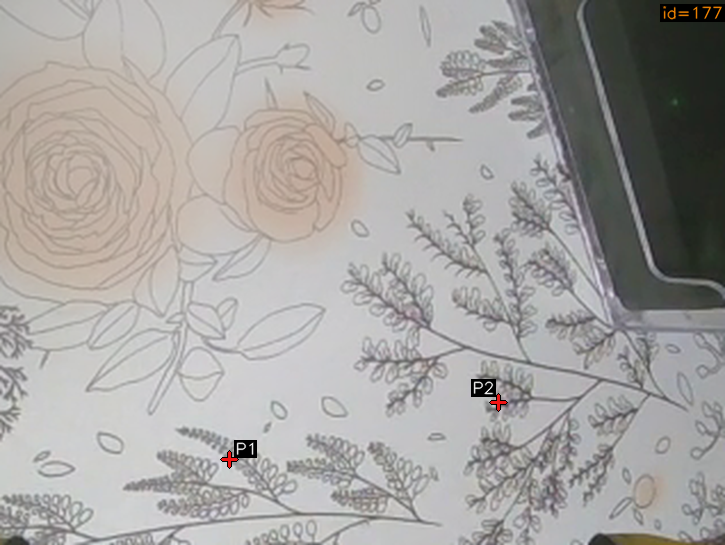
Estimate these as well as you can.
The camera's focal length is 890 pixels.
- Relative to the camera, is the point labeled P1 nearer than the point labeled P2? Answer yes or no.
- Yes
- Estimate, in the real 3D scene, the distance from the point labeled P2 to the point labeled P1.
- distance from the point labeled P2 to the point labeled P1 is roughly 7.1 cm
